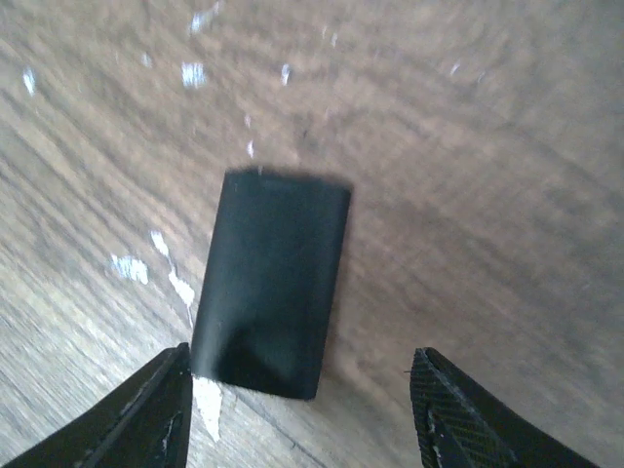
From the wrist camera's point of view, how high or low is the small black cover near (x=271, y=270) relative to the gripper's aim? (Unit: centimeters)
up 1.5 centimetres

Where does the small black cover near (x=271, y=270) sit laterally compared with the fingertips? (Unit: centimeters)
left 1.3 centimetres

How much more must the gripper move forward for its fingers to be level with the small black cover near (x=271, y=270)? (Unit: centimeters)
2.4 centimetres

